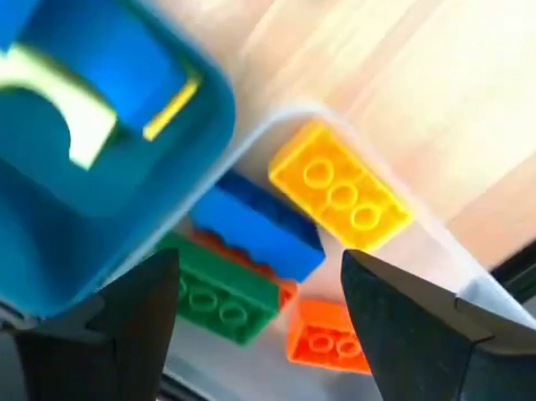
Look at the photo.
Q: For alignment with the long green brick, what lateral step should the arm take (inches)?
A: left: 0.2
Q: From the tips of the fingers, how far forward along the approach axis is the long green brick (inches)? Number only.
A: 1.8
